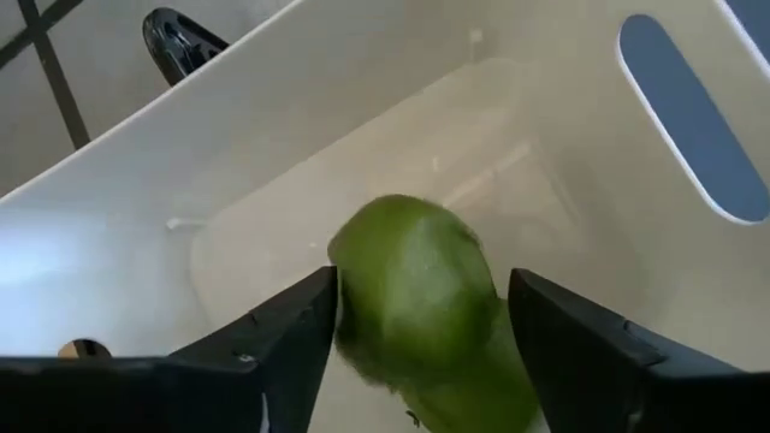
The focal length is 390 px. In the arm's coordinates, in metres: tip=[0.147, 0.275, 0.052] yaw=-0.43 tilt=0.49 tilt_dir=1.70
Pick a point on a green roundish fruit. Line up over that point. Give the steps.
Green roundish fruit: pixel (419, 300)
Going straight down, the gripper lands at: (424, 289)
Offset right in the image ≈ 0.000 m
Offset up in the image ≈ -0.001 m
Image right, in the arm's axes = (cos(yaw), sin(yaw)) = (cos(-0.43), sin(-0.43)) = (0.909, -0.417)
Image up, in the arm's axes = (-sin(yaw), cos(yaw)) = (0.417, 0.909)
Move = offset right · image right + offset up · image up = 0.000 · (0.909, -0.417) + (-0.001) · (0.417, 0.909) = (0.000, -0.001) m
Target = tip + move = (0.147, 0.275) + (0.000, -0.001) = (0.147, 0.274) m
Distance to move = √(0.000² + (-0.001)²) = 0.001 m
Lined up before the move (within 0.02 m)? 0.001 < 0.02, so yes
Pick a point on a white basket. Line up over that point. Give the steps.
White basket: pixel (242, 156)
Going straight down, the gripper lands at: (424, 289)
Offset right in the image ≈ -0.071 m
Offset up in the image ≈ 0.045 m
Image right, in the arm's axes = (cos(yaw), sin(yaw)) = (cos(-0.43), sin(-0.43)) = (0.909, -0.417)
Image up, in the arm's axes = (-sin(yaw), cos(yaw)) = (0.417, 0.909)
Move = offset right · image right + offset up · image up = -0.071 · (0.909, -0.417) + 0.045 · (0.417, 0.909) = (-0.046, 0.071) m
Target = tip + move = (0.147, 0.275) + (-0.046, 0.071) = (0.101, 0.346) m
Distance to move = √((-0.046)² + 0.071²) = 0.085 m
Lined up before the move (within 0.02 m)? 0.085 ≥ 0.02, so no
